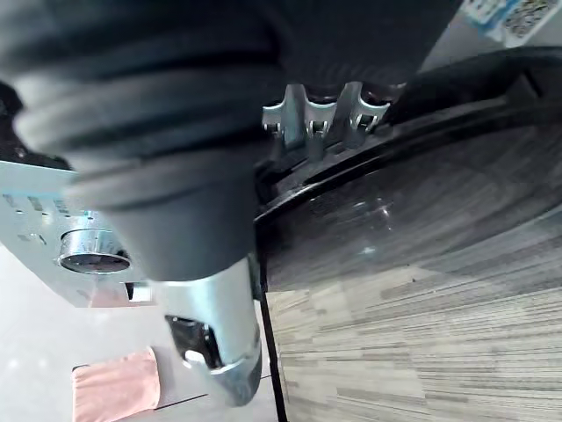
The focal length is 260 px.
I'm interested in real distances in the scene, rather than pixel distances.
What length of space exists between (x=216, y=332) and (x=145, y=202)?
5.5 centimetres

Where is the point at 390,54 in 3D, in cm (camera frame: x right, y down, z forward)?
(2.6, -3.8, 6.1)

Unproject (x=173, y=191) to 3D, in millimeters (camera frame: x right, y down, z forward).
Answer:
(-20, -5, 50)

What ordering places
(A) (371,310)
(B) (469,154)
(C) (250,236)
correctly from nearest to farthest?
(C) (250,236)
(B) (469,154)
(A) (371,310)

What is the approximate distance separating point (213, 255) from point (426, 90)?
117 millimetres

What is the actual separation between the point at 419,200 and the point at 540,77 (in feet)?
0.231

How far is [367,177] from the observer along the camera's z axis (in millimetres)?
148

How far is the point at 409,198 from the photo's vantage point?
13.0 centimetres

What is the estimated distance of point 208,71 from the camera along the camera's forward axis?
0.044 metres

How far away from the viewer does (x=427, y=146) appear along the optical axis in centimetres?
13.3

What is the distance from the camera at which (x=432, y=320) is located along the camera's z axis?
692 millimetres

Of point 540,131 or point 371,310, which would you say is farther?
point 371,310

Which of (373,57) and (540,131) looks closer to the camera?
(373,57)

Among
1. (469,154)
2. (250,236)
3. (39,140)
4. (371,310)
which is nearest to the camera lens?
(39,140)

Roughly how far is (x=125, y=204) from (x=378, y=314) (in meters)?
0.901

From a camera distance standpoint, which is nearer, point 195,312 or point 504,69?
point 195,312

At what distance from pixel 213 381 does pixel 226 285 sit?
54 millimetres

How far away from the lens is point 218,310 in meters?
0.080

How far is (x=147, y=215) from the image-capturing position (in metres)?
0.054

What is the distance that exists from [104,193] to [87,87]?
1.9 cm

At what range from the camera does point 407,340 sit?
75.7 centimetres

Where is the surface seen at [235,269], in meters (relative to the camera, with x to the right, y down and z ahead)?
(-0.011, 0.014, 0.073)

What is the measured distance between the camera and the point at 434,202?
13.5cm
